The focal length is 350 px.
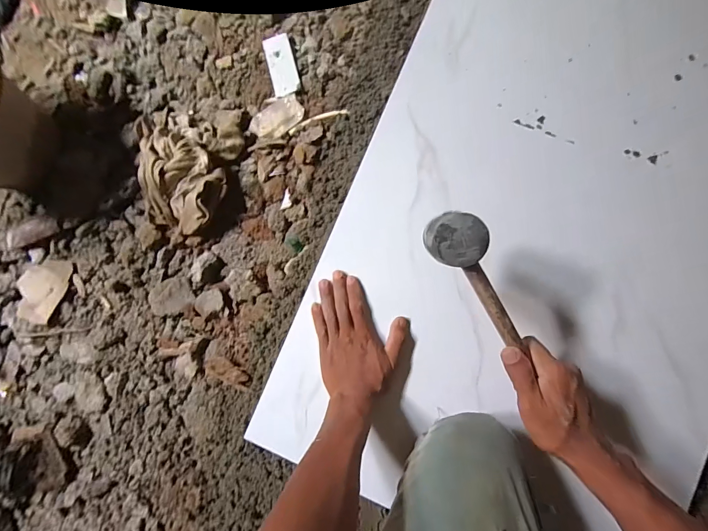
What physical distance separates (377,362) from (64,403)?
55.4cm

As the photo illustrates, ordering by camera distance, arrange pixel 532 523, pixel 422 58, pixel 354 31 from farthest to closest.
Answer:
pixel 354 31, pixel 422 58, pixel 532 523

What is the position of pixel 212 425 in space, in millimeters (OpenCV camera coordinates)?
(-237, 267, 589)

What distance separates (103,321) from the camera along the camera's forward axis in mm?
609

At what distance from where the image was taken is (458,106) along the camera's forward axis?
543mm

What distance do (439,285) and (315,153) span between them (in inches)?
12.01

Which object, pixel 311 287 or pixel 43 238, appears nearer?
pixel 311 287

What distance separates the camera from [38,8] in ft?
2.184

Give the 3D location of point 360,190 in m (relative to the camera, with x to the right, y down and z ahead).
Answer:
(0.009, -0.113, 0.531)

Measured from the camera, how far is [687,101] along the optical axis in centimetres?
51.1

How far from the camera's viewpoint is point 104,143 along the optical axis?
0.632 m

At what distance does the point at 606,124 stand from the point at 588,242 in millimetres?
181

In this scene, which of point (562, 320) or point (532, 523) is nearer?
point (532, 523)

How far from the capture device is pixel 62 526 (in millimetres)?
596

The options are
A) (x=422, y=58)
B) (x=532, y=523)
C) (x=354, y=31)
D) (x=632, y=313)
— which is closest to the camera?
(x=532, y=523)

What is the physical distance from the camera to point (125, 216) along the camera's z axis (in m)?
0.623

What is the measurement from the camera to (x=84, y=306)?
2.040 ft

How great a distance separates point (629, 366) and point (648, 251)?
0.547 ft

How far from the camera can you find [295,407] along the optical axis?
52.9cm

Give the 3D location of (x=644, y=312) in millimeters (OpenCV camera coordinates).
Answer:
(410, 66, 499)

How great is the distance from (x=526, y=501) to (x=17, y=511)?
0.801 metres

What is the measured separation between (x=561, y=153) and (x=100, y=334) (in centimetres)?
80.1

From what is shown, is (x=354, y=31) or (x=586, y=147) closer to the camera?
(x=586, y=147)
